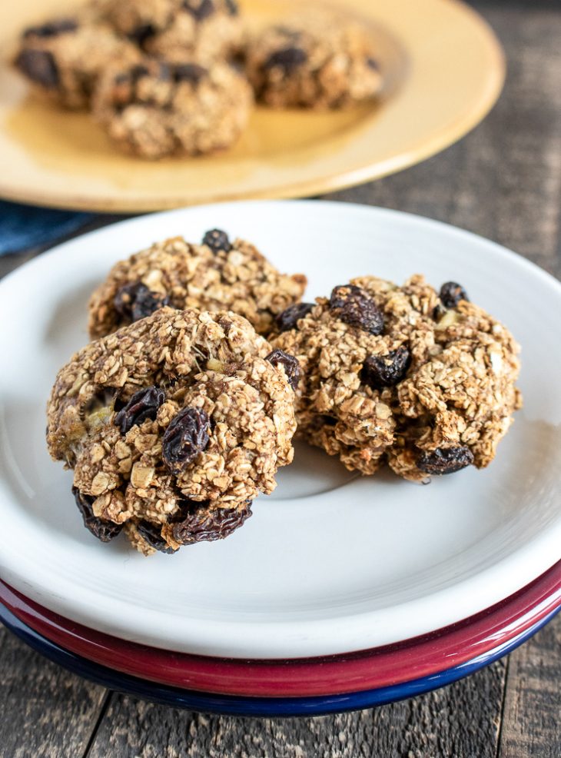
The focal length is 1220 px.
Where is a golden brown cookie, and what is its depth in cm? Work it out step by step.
Location: (174, 427)
Endpoints: (74, 494), (282, 354)
Apparent span = sqrt((282 - 74)^2 + (494 - 354)^2) = 251 px
True span ≈ 6.0 cm
Distance from the camera = focal length * true span / apparent span = 1220 * 6.0 / 251 = 29.2 cm
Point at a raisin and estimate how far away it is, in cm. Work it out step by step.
Location: (208, 523)
Endpoints: (172, 530), (250, 513)
Apparent span = sqrt((250 - 172)^2 + (530 - 513)^2) = 80 px
True span ≈ 1.9 cm
Distance from the camera = focal length * true span / apparent span = 1220 * 1.9 / 80 = 29.0 cm
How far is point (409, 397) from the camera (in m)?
0.311
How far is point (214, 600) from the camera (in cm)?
29.4
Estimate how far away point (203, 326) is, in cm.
30.8
